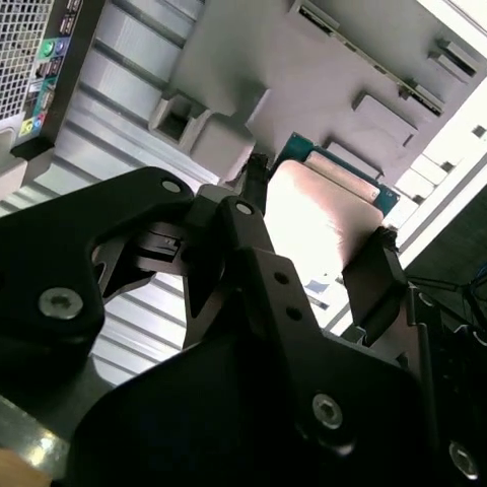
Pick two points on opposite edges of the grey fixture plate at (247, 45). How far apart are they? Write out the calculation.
Physical size ≈ 22.8 cm
Edge pixels: (190, 37), (458, 106)
Apparent size = √((458 − 190)² + (106 − 37)²) = 277 px
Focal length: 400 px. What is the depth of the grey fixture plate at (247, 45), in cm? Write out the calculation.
Depth = focal length × physical size ÷ apparent size = 400 × 22.8 ÷ 277 = 32.9 cm
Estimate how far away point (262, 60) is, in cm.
32.8
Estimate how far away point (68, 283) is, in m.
0.067
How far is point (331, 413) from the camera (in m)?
0.063
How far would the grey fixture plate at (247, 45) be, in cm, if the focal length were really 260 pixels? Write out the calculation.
Depth = focal length × physical size ÷ apparent size = 260 × 22.8 ÷ 277 = 21.4 cm
